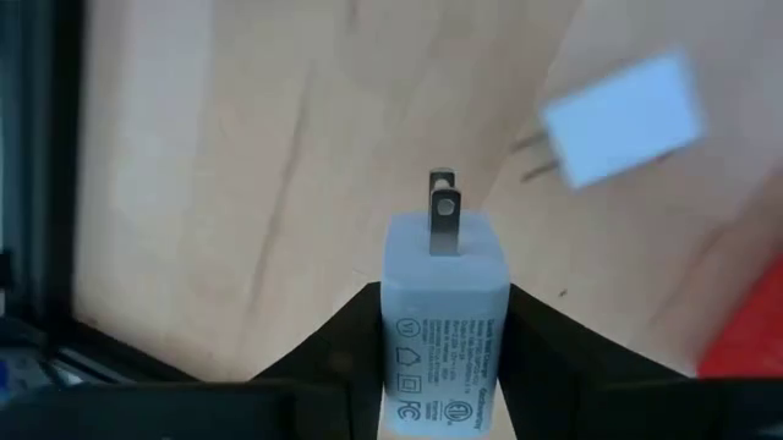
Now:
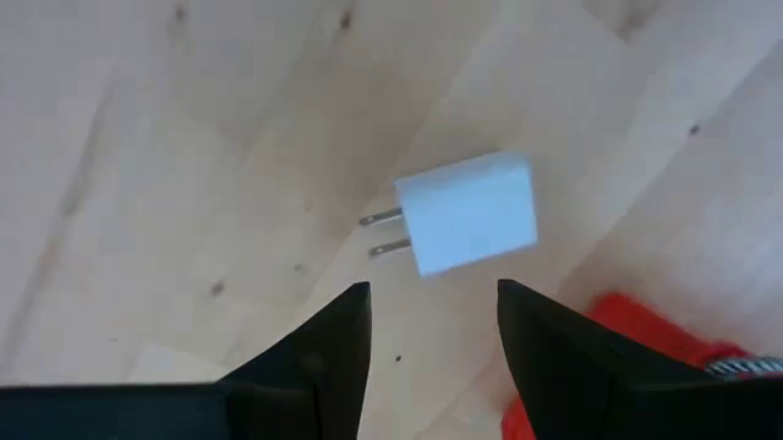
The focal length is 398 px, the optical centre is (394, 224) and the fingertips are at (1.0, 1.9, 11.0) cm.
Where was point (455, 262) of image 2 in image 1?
[613, 164]
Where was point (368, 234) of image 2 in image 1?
[521, 157]
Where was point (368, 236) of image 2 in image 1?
[521, 160]
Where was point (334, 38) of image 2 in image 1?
out of view
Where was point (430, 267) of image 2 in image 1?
[584, 173]
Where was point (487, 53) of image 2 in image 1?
out of view
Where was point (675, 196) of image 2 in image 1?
out of view
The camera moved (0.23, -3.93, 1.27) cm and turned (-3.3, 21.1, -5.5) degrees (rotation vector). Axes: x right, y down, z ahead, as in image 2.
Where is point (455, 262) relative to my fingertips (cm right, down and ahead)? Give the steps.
Same point in image 1: (613, 164)
Lens distortion: small
Without the rotation = (613, 164) rotated by (3.3, -21.1, 5.5) degrees = (454, 161)
Disparity in y = 161 − 262 = -101 px
Pixels from centre = 161 − 224 = -63 px
Depth = (focal length × move down − pixels from centre × move ahead) / disparity = (398 × (-3.93) − (-63) × 1.27) / (-101) = (-1564.14 − (-80.01)) / (-101) = -1484.13 / (-101) = 14.7 cm
Right of the camera = (x − centre x) × depth / focal length = (455 − 394) × 14.7 / 398 = 2.3 cm
Down from the camera = (y − centre y) × depth / focal length = (262 − 224) × 14.7 / 398 = 1.4 cm
From the fingertips = (right, down, depth) − fingertips = (2.3, 1.4, 14.7) − (1.0, 1.9, 11.0) = (1.3, -0.5, 3.7) cm
Between the fingers? no
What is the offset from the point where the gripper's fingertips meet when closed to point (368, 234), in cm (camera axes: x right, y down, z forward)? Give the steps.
Same point in image 1: (521, 157)
Lens distortion: small
Without the rotation = (521, 157) rotated by (3.3, -21.1, 5.5) degrees = (378, 142)
Disparity in y = 142 − 234 = -92 px
Pixels from centre = 142 − 224 = -82 px
Depth = (focal length × move down − pixels from centre × move ahead) / disparity = (398 × (-3.93) − (-82) × 1.27) / (-92) = (-1564.14 − (-104.14)) / (-92) = -1460 / (-92) = 15.9 cm
Right of the camera = (x − centre x) × depth / focal length = (368 − 394) × 15.9 / 398 = -1.0 cm
Down from the camera = (y − centre y) × depth / focal length = (234 − 224) × 15.9 / 398 = 0.4 cm
From the fingertips = (right, down, depth) − fingertips = (-1.0, 0.4, 15.9) − (1.0, 1.9, 11.0) = (-2.0, -1.5, 4.9) cm
Between the fingers? no
